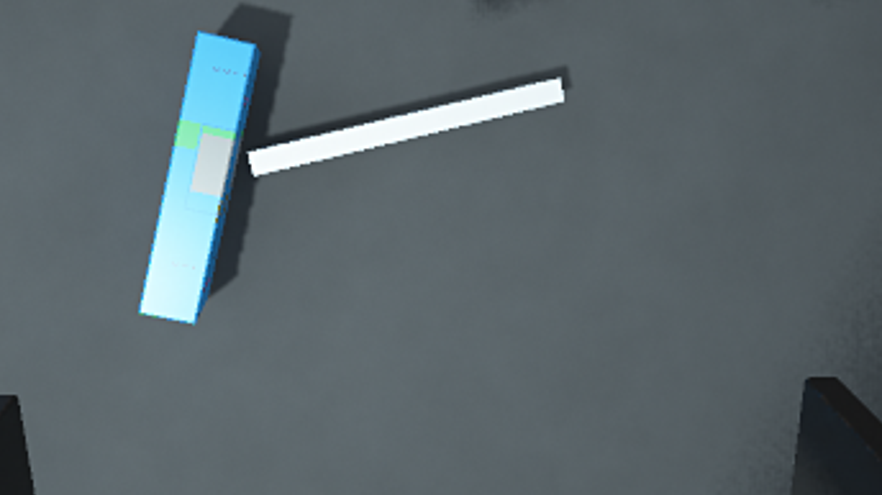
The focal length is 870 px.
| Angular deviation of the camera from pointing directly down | 13 degrees |
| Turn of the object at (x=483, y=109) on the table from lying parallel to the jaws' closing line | 12 degrees |
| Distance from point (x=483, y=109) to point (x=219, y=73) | 118 mm |
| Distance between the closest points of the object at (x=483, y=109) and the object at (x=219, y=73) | 5 mm |
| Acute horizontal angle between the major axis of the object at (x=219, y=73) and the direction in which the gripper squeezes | 76 degrees |
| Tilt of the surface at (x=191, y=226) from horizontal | 0 degrees |
